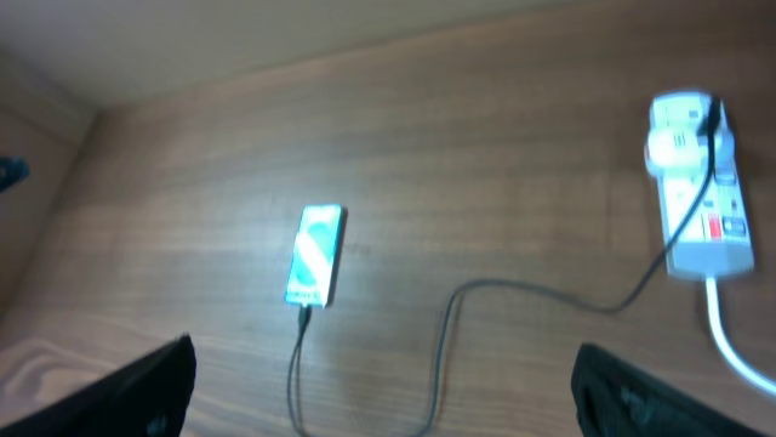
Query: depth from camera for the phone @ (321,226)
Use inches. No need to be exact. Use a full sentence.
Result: The camera sees the phone @ (321,226) at a depth of 23 in.
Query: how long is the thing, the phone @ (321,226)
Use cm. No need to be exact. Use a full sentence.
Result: At its longest, the phone @ (321,226) measures roughly 15 cm.
